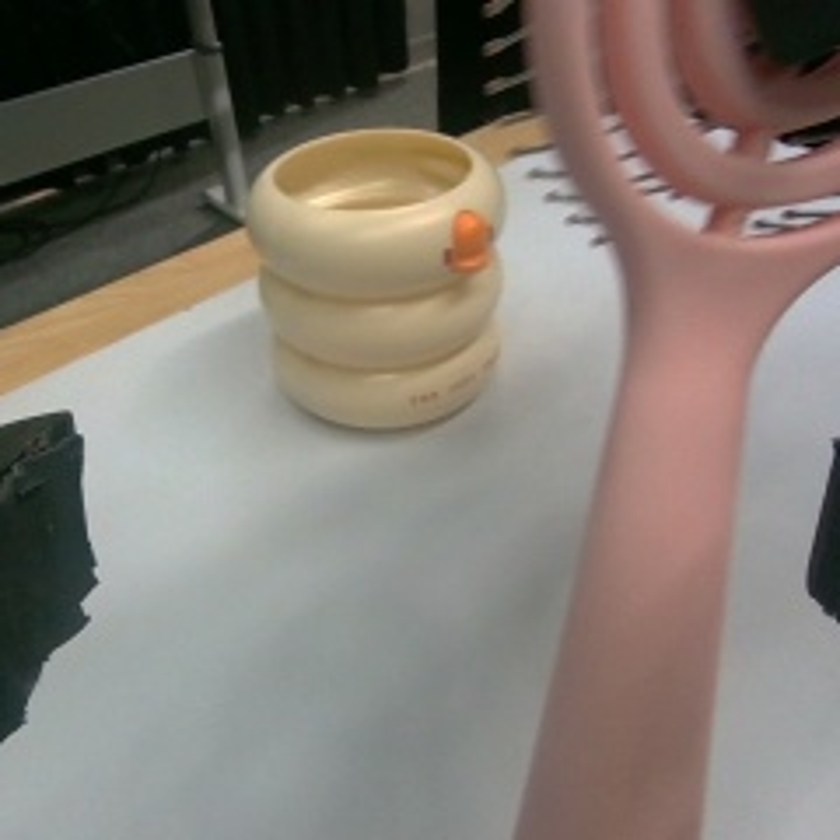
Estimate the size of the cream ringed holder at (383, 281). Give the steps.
Physical size ≈ 12.7 cm
Opposite edges: (374, 131), (374, 428)
Apparent size = 428 - 131 = 297 px
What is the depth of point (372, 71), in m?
2.549
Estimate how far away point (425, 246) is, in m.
0.268
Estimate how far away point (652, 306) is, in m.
0.119
